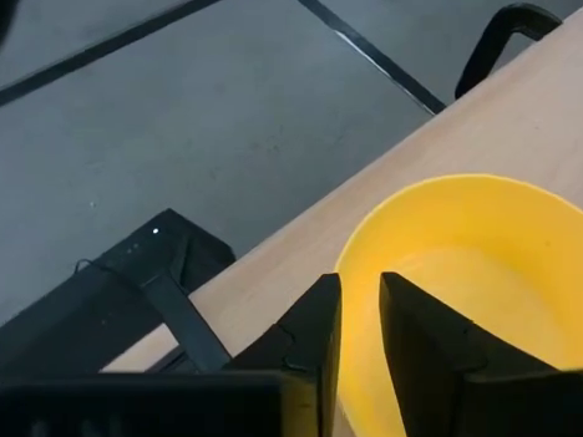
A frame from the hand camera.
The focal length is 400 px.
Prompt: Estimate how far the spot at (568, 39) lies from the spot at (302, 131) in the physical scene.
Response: roughly 1.20 m

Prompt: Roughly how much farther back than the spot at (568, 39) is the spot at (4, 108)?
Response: About 1.21 m.

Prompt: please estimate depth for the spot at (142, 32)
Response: Its depth is about 1.63 m.

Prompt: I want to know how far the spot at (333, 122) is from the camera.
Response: Looks like 1.44 m.

